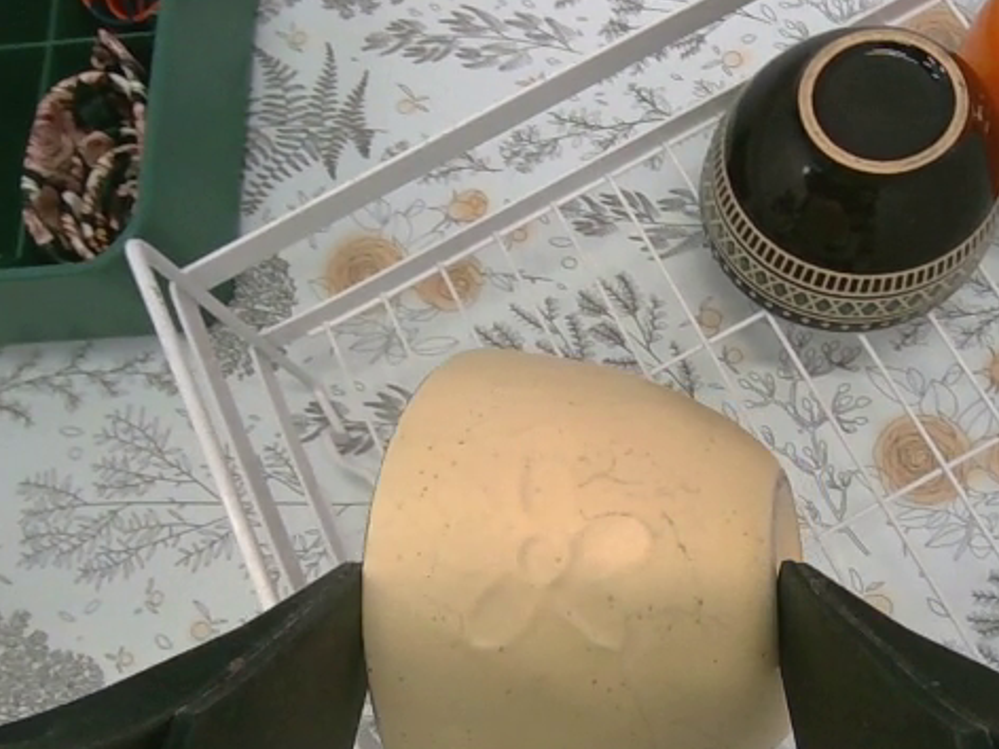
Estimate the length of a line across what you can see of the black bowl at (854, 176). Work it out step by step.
True span ≈ 9.8 cm
Opposite edges: (854, 28), (854, 329)
Apparent span = 329 - 28 = 301 px
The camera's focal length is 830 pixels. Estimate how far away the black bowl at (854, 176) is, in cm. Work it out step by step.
Depth = focal length × true span / apparent span = 830 × 9.8 / 301 = 27.0 cm
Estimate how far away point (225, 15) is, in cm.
38.2
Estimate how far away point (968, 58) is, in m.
0.303
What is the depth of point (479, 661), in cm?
13.4
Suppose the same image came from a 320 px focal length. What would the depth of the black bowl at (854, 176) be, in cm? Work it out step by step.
Depth = focal length × true span / apparent span = 320 × 9.8 / 301 = 10.4 cm
